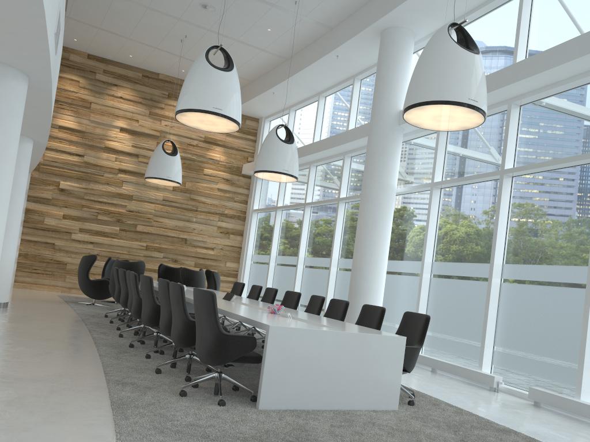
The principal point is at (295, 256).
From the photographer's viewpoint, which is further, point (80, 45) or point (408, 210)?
point (80, 45)

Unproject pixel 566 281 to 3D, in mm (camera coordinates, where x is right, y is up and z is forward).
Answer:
(3494, -326, 6571)

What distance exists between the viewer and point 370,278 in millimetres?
9390

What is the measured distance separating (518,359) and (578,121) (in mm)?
3301

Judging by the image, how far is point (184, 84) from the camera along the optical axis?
6592mm

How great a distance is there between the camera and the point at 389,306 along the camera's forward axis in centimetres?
996

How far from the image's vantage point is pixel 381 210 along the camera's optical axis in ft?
31.0

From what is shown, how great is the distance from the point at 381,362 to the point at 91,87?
12.7 meters

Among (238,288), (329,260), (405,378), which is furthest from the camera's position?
(329,260)

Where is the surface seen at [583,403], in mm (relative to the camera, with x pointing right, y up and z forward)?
(3230, -1653, 5724)

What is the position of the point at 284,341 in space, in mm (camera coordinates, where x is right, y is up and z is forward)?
(-94, -749, 4488)

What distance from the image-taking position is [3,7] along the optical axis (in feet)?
14.0

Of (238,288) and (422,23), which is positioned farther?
(238,288)

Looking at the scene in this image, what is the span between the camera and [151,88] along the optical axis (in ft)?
49.1

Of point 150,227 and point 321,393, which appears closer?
point 321,393

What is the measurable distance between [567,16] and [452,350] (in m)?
5.16

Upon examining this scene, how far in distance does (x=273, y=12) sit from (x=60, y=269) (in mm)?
8771

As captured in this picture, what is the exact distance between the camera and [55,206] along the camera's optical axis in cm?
1397

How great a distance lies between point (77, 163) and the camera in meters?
14.1

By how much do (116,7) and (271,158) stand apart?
553 centimetres

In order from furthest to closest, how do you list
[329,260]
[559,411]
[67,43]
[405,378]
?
[67,43]
[329,260]
[405,378]
[559,411]

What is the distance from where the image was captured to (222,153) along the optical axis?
15.9 meters

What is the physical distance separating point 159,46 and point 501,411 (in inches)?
467
